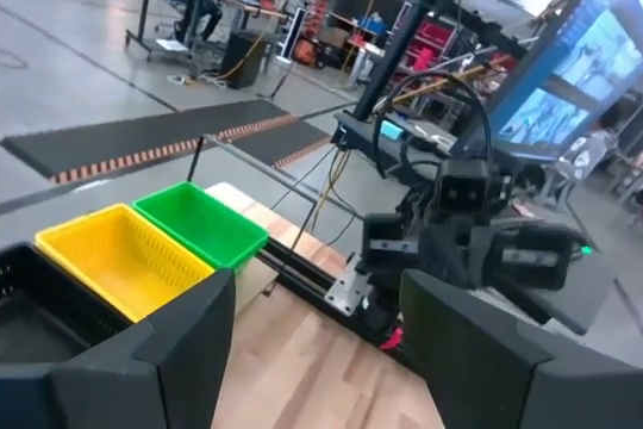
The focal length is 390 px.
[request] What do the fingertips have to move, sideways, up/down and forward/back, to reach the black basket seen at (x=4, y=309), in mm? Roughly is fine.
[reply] left by 289, down by 158, forward by 227
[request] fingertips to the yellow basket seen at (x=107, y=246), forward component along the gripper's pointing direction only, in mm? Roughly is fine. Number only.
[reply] 340
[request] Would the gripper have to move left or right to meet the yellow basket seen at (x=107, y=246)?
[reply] left
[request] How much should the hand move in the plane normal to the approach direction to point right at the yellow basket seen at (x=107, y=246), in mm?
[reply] left by 231, down by 140
